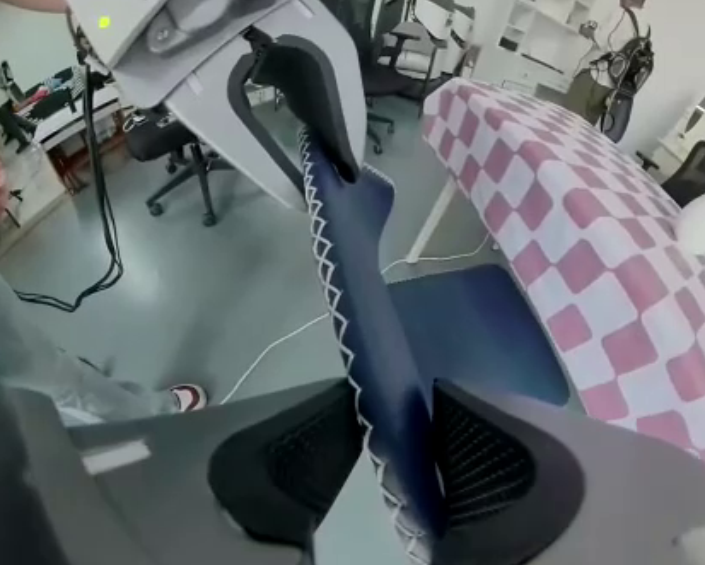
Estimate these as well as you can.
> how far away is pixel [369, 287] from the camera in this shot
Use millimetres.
115
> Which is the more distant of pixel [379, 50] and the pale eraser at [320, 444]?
no pale eraser in view
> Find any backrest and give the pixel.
[355, 277]
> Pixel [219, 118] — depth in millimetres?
107
